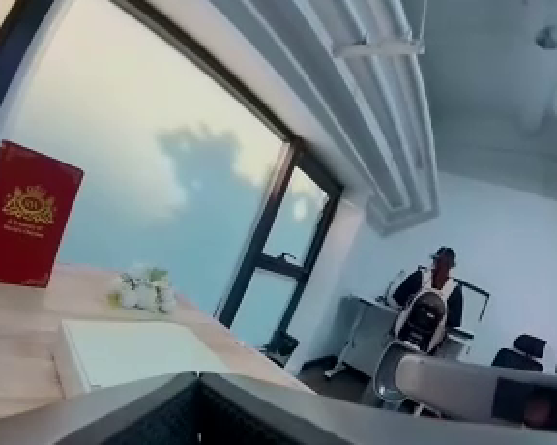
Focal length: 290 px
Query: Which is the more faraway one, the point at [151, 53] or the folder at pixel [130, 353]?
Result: point at [151, 53]
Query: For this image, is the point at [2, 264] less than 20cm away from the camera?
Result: no
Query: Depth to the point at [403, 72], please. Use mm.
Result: 1336
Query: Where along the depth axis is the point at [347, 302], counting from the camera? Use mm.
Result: 2999
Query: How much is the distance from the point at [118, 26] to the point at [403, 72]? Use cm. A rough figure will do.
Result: 131
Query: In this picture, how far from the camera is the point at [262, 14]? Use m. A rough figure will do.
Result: 1.17
